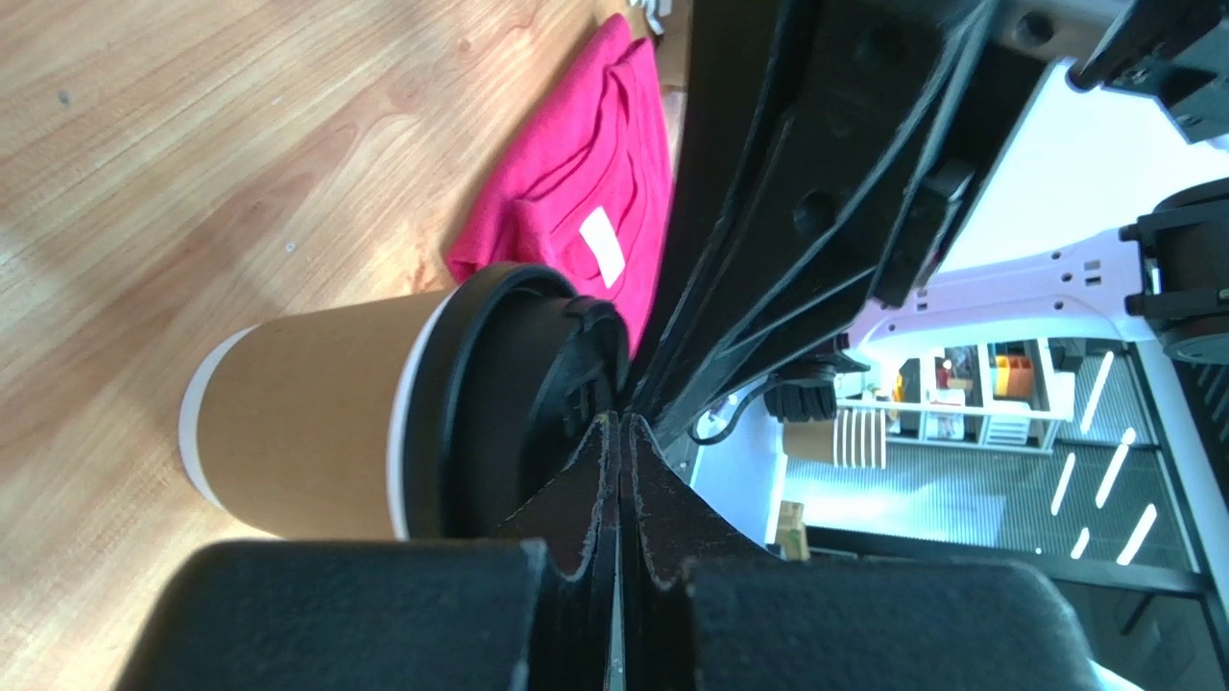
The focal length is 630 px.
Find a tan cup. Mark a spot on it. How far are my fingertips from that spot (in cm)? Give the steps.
Where the fingertips would meet: pixel (620, 431), depth ≈ 14.9 cm
Tan cup: pixel (842, 442), depth ≈ 92.7 cm
Forward = object depth - fingertip depth = 92.7 - 14.9 = 77.8 cm
Right of the fingertips ≈ 32.7 cm
Down from the fingertips ≈ 11.7 cm
Distance = √(forward² + right² + down²) = √(77.8² + 32.7² + 11.7²) = 85.2 cm
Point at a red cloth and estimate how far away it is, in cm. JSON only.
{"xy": [587, 159], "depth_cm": 34.6}
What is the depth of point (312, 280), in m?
0.21
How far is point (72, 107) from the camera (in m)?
0.14
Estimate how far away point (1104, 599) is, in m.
3.62
